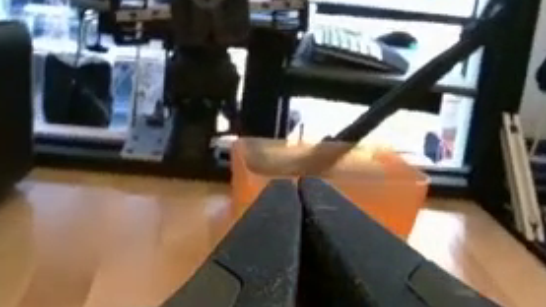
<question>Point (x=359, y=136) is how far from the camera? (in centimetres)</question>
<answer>76.6 centimetres.</answer>
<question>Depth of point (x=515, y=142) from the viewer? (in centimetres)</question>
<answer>76.3 centimetres.</answer>
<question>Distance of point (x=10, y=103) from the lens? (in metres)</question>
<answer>0.602 metres.</answer>
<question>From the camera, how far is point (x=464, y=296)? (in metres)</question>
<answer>0.069 metres.</answer>
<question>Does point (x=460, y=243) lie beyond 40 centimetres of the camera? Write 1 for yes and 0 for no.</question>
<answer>1</answer>
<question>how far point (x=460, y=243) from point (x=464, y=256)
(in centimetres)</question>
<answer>3.2 centimetres.</answer>
